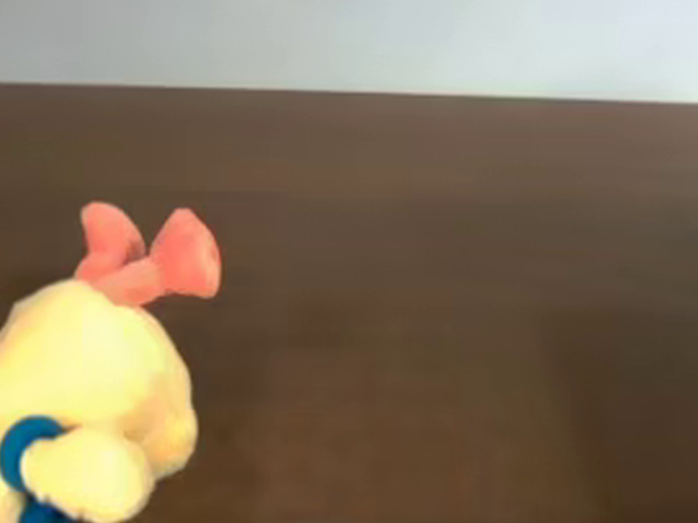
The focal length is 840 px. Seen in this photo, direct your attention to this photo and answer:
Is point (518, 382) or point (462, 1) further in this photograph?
point (462, 1)

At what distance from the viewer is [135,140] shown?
1.716 feet

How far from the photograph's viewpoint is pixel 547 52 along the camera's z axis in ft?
1.96

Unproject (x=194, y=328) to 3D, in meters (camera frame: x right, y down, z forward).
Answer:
(-0.069, 0.030, 0.366)

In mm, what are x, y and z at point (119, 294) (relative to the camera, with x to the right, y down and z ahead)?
(-77, 11, 276)

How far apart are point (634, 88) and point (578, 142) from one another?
93 millimetres

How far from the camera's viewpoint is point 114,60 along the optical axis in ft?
1.95

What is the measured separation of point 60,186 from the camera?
470 millimetres

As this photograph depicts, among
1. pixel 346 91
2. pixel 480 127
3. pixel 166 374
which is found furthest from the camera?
pixel 346 91

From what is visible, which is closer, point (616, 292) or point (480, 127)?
point (616, 292)

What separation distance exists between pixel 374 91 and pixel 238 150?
0.14 meters

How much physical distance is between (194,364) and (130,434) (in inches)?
3.20

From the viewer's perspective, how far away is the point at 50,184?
1.549 feet

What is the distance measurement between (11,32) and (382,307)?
367mm

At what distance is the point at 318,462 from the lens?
30.5 cm

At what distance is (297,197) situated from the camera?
47.2cm

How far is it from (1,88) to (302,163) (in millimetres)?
242

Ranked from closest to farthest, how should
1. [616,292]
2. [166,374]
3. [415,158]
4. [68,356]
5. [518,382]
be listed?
[68,356] → [166,374] → [518,382] → [616,292] → [415,158]

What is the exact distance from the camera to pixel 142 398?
268 mm

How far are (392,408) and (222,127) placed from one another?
0.28 m

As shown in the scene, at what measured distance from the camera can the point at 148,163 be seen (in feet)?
1.64

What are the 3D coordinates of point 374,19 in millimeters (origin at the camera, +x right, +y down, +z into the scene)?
(16, -165, 582)

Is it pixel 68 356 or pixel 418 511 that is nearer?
pixel 68 356
